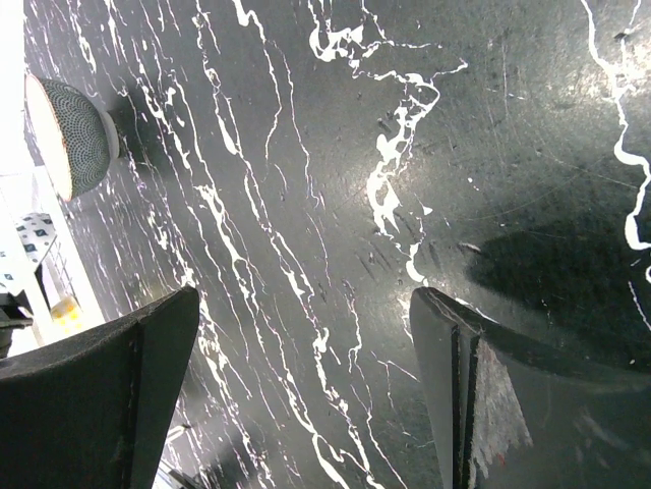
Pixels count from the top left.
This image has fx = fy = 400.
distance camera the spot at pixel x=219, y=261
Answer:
Approximately 31 cm
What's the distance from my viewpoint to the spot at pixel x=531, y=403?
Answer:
Approximately 7 cm
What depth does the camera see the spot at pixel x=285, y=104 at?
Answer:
Approximately 20 cm
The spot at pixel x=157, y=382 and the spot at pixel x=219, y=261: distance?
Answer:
Approximately 21 cm
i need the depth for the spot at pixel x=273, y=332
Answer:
Approximately 28 cm
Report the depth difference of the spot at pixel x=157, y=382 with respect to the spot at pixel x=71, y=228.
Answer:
Approximately -63 cm
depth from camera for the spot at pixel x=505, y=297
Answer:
Approximately 14 cm
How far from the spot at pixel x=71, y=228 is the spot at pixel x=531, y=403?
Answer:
Approximately 84 cm
